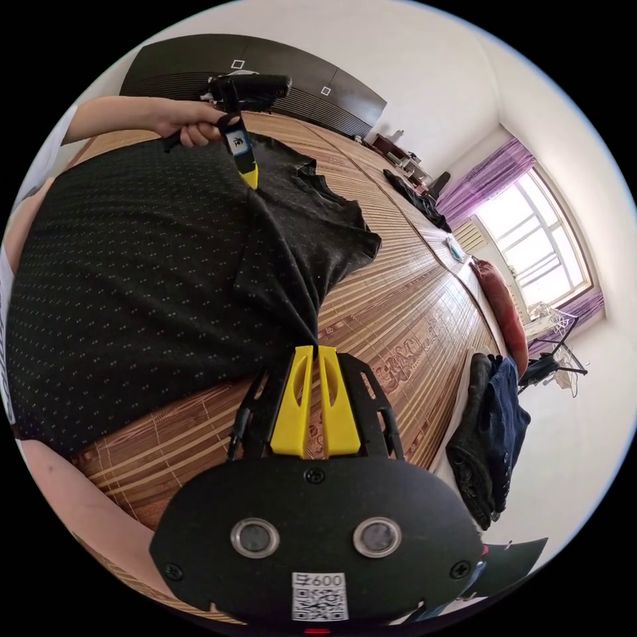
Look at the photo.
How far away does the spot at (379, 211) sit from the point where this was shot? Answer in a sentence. The photo places the spot at (379, 211) at a depth of 0.524 meters.
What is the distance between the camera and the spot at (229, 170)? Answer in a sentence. Measured from the camera, the spot at (229, 170) is 0.291 meters away.
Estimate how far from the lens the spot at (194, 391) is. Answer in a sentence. From where the picture was taken, the spot at (194, 391) is about 0.158 meters away.
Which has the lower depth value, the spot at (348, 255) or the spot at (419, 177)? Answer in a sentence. Between the spot at (348, 255) and the spot at (419, 177), the lens is nearest to the spot at (348, 255).
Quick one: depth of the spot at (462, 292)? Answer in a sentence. The z-distance from the camera to the spot at (462, 292) is 0.541 meters.
